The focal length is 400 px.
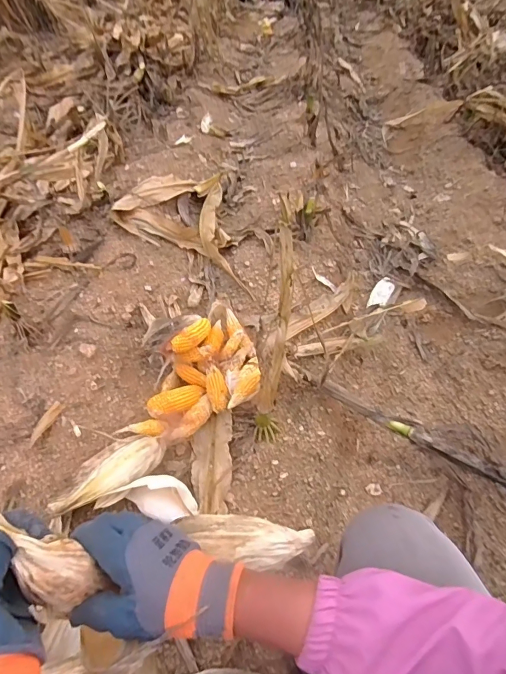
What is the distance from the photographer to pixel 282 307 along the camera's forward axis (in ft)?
2.337

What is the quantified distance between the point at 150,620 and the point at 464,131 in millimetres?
2057

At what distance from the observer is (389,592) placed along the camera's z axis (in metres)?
0.312

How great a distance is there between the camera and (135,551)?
32.8 centimetres

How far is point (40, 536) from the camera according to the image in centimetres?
31.1

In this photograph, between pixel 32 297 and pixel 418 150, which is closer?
pixel 32 297

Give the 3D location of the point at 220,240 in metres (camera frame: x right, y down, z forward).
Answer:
(-0.104, -0.308, 1.288)

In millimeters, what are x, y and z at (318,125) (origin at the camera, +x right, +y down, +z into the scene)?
(257, -831, 1587)

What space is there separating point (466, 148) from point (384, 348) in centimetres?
109.7

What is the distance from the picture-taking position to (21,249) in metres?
1.209

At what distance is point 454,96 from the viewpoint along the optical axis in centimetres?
201.4

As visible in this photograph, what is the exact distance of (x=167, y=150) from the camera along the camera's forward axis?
162.5 cm

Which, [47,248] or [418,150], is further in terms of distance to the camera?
[418,150]

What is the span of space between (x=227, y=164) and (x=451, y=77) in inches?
48.94

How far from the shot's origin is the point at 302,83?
206.0 cm

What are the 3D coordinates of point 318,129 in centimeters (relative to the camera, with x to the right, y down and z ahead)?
(25.8, -82.0, 159.6)

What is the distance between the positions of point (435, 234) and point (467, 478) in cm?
83.3

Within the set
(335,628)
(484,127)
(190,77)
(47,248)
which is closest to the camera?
(335,628)

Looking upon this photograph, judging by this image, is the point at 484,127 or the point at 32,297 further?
the point at 484,127

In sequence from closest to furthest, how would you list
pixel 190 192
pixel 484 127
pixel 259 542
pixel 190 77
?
pixel 259 542 < pixel 190 192 < pixel 484 127 < pixel 190 77

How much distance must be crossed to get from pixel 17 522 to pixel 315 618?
23.8 cm

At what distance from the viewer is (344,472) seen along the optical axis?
0.883 m

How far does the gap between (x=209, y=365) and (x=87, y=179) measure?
38.54 inches
